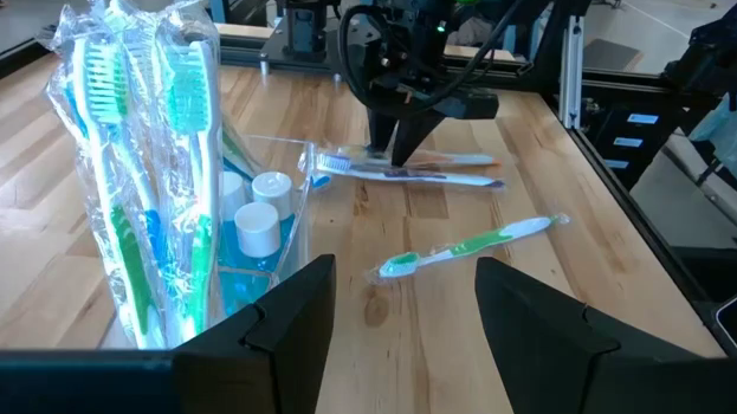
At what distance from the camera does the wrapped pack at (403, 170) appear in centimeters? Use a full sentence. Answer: The distance from the camera to the wrapped pack at (403, 170) is 39.7cm.
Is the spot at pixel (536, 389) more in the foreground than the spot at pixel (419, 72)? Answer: Yes
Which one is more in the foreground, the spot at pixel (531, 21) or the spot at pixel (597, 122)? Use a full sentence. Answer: In the comparison between the spot at pixel (531, 21) and the spot at pixel (597, 122), the closer to the camera is the spot at pixel (531, 21).
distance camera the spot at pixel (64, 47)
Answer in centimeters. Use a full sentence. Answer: From where the picture was taken, the spot at pixel (64, 47) is about 14.7cm away.
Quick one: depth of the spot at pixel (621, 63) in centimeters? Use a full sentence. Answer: The estimated depth of the spot at pixel (621, 63) from the camera is 298.8cm.
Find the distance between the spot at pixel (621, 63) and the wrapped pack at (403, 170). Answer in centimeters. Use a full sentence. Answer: The spot at pixel (621, 63) and the wrapped pack at (403, 170) are 342.8cm apart.
